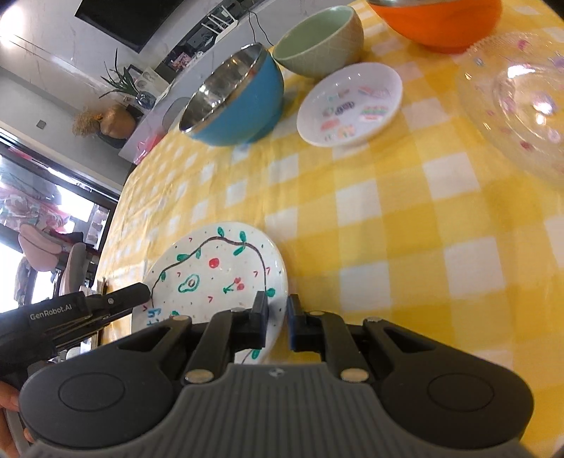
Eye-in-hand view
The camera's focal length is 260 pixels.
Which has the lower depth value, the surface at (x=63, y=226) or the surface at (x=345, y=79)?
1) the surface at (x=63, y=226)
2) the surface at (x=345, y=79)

2)

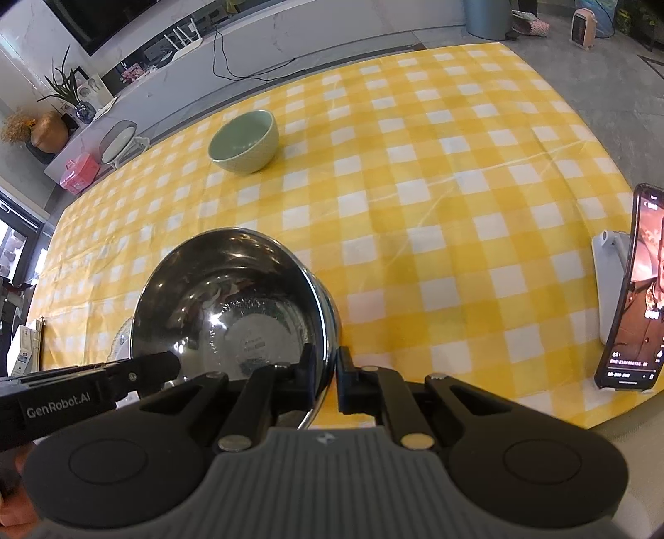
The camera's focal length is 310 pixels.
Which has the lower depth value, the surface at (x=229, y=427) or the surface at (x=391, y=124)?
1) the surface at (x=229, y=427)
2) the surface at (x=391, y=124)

1)

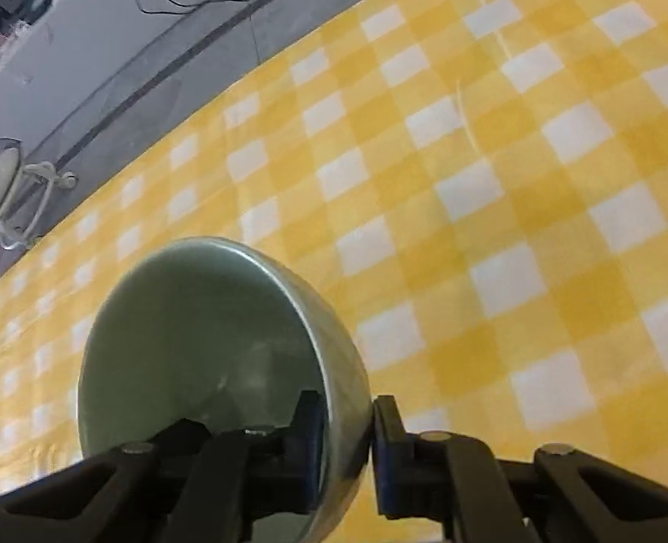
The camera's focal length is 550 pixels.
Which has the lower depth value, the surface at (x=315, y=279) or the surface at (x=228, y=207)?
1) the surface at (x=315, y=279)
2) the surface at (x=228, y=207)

1)

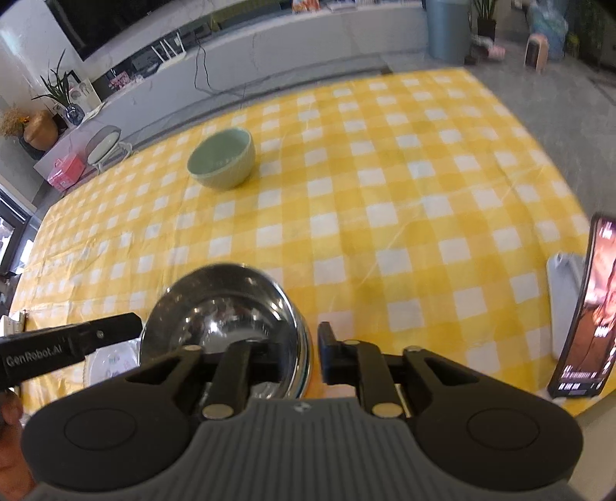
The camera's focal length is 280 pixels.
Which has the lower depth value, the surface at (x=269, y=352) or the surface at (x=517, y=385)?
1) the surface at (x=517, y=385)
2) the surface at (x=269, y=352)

2)

